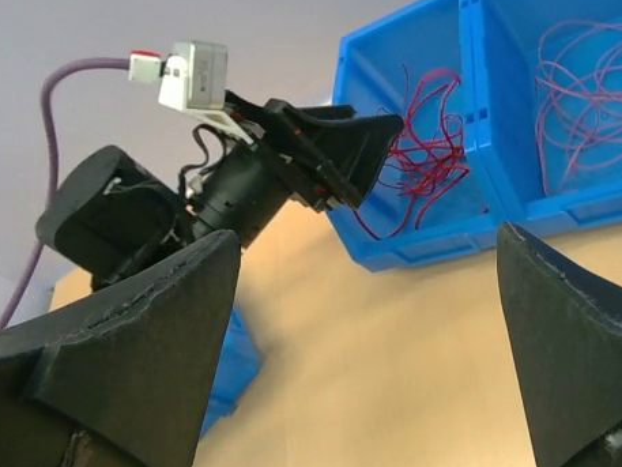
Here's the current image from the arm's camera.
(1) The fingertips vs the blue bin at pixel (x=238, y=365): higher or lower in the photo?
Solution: higher
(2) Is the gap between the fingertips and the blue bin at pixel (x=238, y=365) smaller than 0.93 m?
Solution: yes
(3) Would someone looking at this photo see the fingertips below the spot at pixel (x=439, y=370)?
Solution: no
